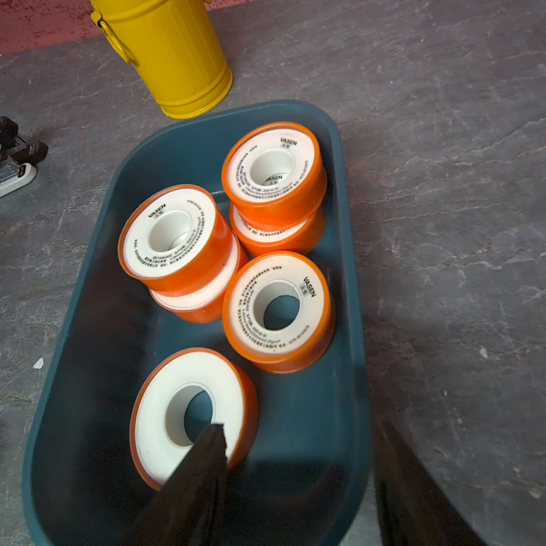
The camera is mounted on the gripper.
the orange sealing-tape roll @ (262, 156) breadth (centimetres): 6.6
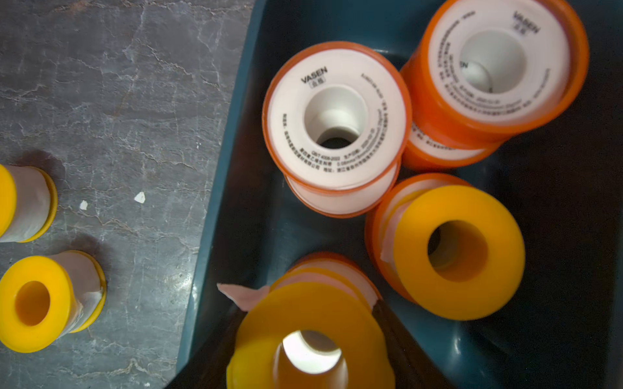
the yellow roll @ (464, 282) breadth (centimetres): 5.8
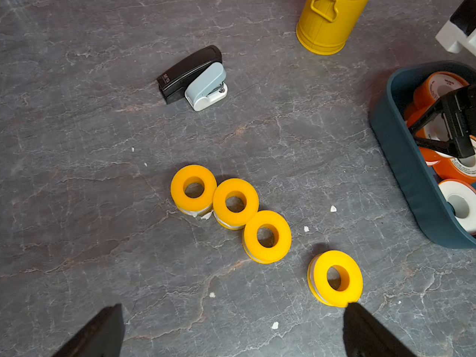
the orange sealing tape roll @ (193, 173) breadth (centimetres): 5.4
